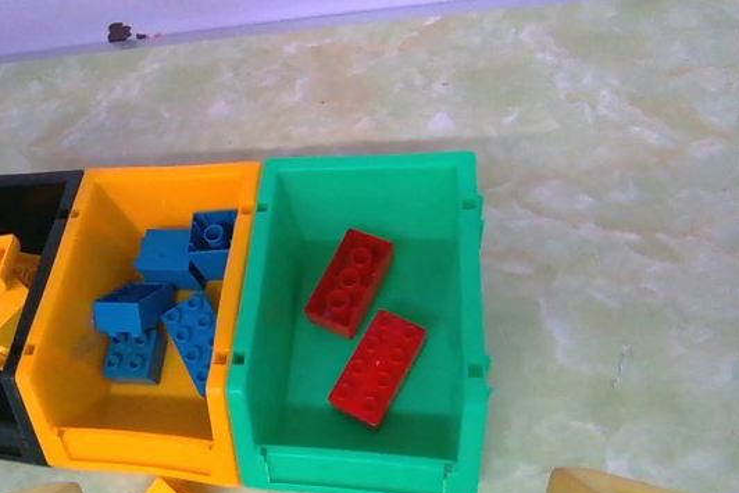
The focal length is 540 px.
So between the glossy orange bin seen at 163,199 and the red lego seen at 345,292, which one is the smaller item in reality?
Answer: red lego
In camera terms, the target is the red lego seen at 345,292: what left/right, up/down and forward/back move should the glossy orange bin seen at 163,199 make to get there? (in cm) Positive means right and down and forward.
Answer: [12, 6, -2]
